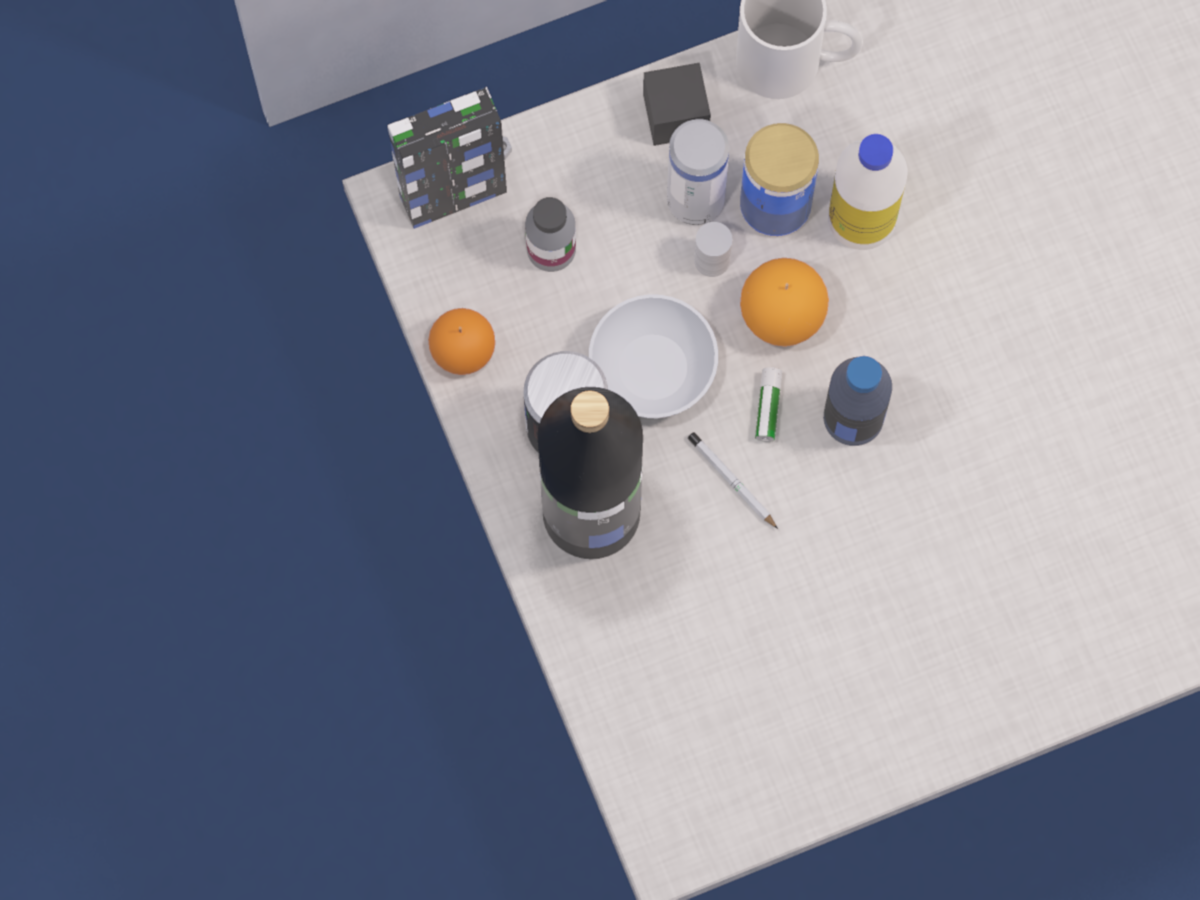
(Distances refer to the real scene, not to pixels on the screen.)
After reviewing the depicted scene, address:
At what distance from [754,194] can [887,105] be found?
0.648 feet

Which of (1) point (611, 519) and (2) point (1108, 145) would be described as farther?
(2) point (1108, 145)

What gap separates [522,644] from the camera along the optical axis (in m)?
3.614

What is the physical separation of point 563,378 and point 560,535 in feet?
0.458

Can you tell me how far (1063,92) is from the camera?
310.7 centimetres

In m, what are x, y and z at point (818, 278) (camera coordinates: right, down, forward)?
(0.196, -0.154, 2.993)

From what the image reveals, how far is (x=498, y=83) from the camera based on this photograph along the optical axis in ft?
12.468

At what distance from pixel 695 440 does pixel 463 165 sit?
32.2 centimetres

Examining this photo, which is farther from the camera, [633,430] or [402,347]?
[402,347]

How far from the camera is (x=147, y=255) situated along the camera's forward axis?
147.32 inches

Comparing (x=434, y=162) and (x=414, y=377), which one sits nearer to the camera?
(x=434, y=162)

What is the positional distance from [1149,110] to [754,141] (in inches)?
15.75

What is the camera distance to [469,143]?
293.0 cm

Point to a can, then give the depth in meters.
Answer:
[778,179], 2.952 meters

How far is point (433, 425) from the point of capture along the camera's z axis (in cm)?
368.5

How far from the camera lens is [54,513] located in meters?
3.657

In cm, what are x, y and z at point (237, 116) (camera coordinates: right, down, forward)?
(-41.1, -37.8, 378.9)

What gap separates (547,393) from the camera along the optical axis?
9.543ft
